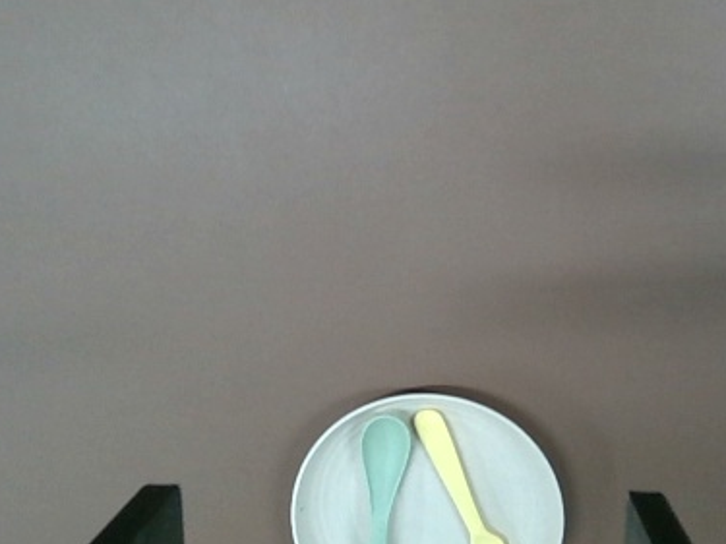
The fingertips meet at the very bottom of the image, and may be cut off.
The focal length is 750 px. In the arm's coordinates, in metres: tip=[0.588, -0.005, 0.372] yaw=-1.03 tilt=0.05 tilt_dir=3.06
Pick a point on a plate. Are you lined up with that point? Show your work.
Plate: pixel (525, 494)
Spot straight below the gripper: (455, 268)
Gap right in the image ~ 0.050 m
Gap up in the image ~ -0.173 m
Image right, in the arm's axes = (cos(yaw), sin(yaw)) = (cos(-1.03), sin(-1.03)) = (0.515, -0.857)
Image up, in the arm's axes = (-sin(yaw), cos(yaw)) = (0.857, 0.515)
Move = gap right * image right + gap up * image up = 0.050 * (0.515, -0.857) + (-0.173) * (0.857, 0.515) = (-0.123, -0.132) m
New position = tip + move = (0.588, -0.005) + (-0.123, -0.132) = (0.465, -0.137) m
Distance to move = sqrt((-0.123)**2 + (-0.132)**2) = 0.180 m
Lined up (within 0.02 m)? 0.180 >= 0.02, so no
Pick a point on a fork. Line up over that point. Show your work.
Fork: pixel (463, 502)
Spot straight below the gripper: (455, 268)
Gap right in the image ~ 0.004 m
Gap up in the image ~ -0.176 m
Image right, in the arm's axes = (cos(yaw), sin(yaw)) = (cos(-1.03), sin(-1.03)) = (0.515, -0.857)
Image up, in the arm's axes = (-sin(yaw), cos(yaw)) = (0.857, 0.515)
Move = gap right * image right + gap up * image up = 0.004 * (0.515, -0.857) + (-0.176) * (0.857, 0.515) = (-0.149, -0.094) m
New position = tip + move = (0.588, -0.005) + (-0.149, -0.094) = (0.439, -0.099) m
Distance to move = sqrt((-0.149)**2 + (-0.094)**2) = 0.176 m
Lined up to begin with (within 0.02 m)? 0.176 >= 0.02, so no
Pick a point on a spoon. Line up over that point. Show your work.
Spoon: pixel (380, 483)
Spot straight below the gripper: (455, 268)
Gap right in the image ~ -0.058 m
Gap up in the image ~ -0.158 m
Image right, in the arm's axes = (cos(yaw), sin(yaw)) = (cos(-1.03), sin(-1.03)) = (0.515, -0.857)
Image up, in the arm's axes = (-sin(yaw), cos(yaw)) = (0.857, 0.515)
Move = gap right * image right + gap up * image up = -0.058 * (0.515, -0.857) + (-0.158) * (0.857, 0.515) = (-0.165, -0.032) m
New position = tip + move = (0.588, -0.005) + (-0.165, -0.032) = (0.423, -0.037) m
Distance to move = sqrt((-0.165)**2 + (-0.032)**2) = 0.168 m
Lined up to begin with (within 0.02 m)? 0.168 >= 0.02, so no
